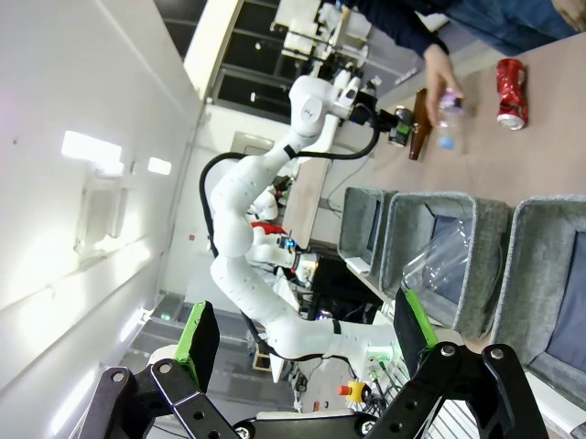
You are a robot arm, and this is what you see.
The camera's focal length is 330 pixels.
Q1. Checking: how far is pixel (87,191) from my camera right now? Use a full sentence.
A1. The estimated depth of pixel (87,191) from the camera is 238 cm.

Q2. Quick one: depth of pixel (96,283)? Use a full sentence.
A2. From the viewpoint of this photo, pixel (96,283) is 270 cm away.

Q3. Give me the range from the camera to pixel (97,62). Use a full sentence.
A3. Pixel (97,62) sits 197 cm from the camera.

